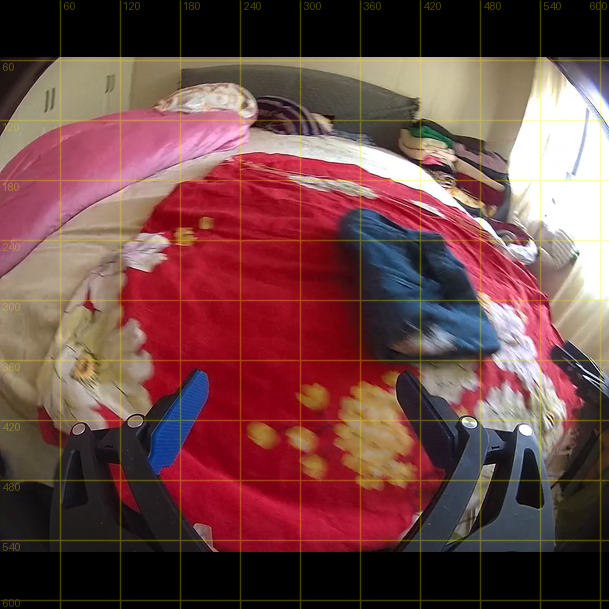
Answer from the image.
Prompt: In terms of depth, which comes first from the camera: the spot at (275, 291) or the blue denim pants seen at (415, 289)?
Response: The blue denim pants seen at (415, 289)

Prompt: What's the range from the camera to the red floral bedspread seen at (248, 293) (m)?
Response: About 0.21 metres

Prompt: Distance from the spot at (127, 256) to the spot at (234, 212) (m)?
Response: About 0.15 metres

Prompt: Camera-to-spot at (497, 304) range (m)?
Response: About 0.28 metres

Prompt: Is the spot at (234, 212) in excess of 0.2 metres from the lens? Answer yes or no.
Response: Yes

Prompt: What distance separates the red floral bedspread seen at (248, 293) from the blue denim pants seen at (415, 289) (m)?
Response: About 0.15 metres

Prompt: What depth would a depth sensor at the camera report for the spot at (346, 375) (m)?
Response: About 0.18 metres

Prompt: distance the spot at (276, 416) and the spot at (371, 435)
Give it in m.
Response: About 0.07 metres

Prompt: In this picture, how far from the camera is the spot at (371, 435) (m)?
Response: About 0.15 metres

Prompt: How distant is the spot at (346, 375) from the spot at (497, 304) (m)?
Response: About 0.31 metres

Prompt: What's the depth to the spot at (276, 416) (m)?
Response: About 0.15 metres

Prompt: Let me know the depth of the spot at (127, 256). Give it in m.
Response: About 0.19 metres

